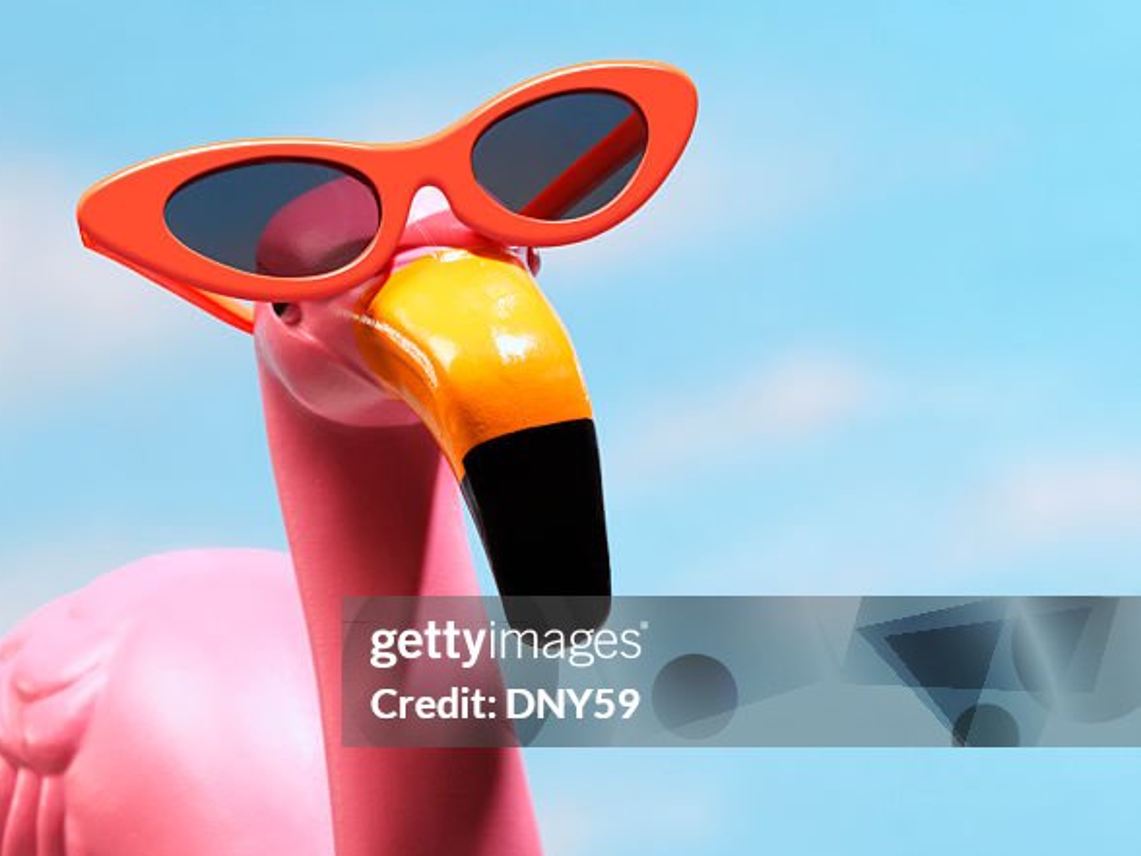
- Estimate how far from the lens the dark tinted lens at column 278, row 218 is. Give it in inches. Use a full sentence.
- The dark tinted lens at column 278, row 218 lies at roughly 36.1 inches from the camera.
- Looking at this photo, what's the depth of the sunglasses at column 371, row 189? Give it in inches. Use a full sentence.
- The camera sees the sunglasses at column 371, row 189 at a depth of 35.9 inches.
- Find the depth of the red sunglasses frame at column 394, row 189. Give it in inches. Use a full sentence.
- The range from the camera to the red sunglasses frame at column 394, row 189 is 35.8 inches.
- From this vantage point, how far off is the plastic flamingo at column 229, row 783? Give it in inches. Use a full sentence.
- Seen from the camera, the plastic flamingo at column 229, row 783 lies at a depth of 43.1 inches.
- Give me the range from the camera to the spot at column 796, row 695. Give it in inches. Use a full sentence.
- From the lens, the spot at column 796, row 695 is about 39.6 inches away.
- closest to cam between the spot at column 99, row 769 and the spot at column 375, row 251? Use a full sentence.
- Of the spot at column 99, row 769 and the spot at column 375, row 251, nearest the camera position is the spot at column 375, row 251.
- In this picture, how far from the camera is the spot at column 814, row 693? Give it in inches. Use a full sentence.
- The spot at column 814, row 693 has a depth from the camera of 39.6 inches.
